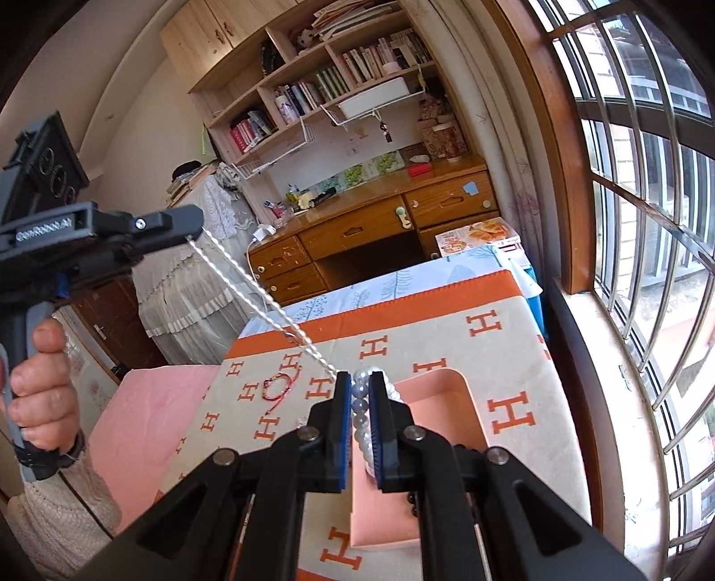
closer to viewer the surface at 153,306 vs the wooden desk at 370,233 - the wooden desk at 370,233
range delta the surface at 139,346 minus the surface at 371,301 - 1.96 m
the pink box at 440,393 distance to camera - 0.31 m
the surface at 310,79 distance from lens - 1.04 m
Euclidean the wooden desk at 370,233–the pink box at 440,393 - 0.87 m
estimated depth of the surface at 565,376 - 0.70 m
